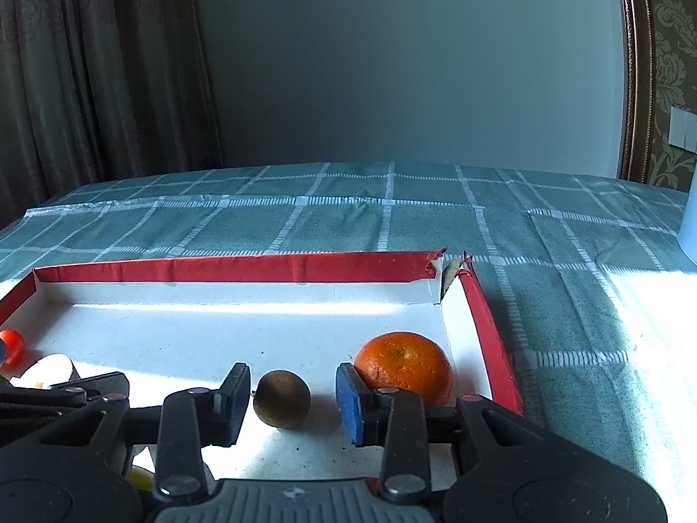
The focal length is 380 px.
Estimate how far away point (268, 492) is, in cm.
5.6
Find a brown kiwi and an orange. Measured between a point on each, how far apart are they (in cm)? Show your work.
Brown kiwi: at (283, 399), depth ≈ 15.9 cm
Orange: at (404, 367), depth ≈ 15.0 cm
Gap in the image plane ≈ 5.2 cm
Depth gap = 15.9 - 15.0 = 0.9 cm
Straight-line distance = √(gap in the image plane² + depth gap²) = √(5.2² + 0.9²) = 5.3 cm
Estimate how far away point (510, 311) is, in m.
0.213
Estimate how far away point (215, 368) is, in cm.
20.3
